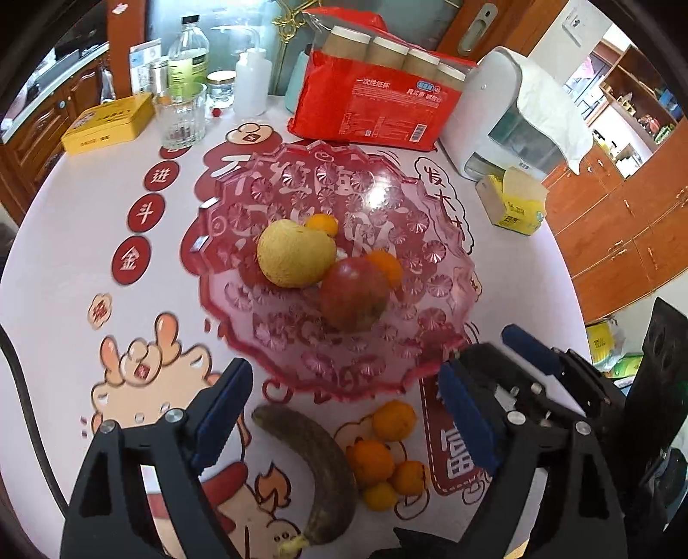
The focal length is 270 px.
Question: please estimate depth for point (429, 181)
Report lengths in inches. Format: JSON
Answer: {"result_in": 16.7}

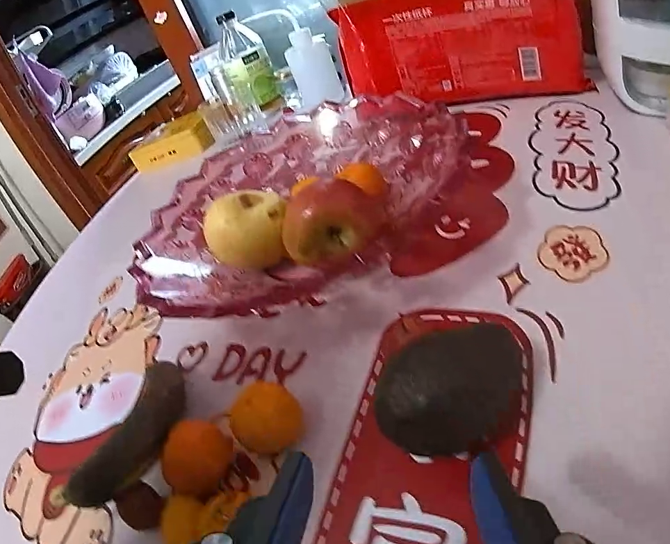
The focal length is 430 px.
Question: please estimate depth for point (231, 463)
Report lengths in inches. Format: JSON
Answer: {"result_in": 9.1}

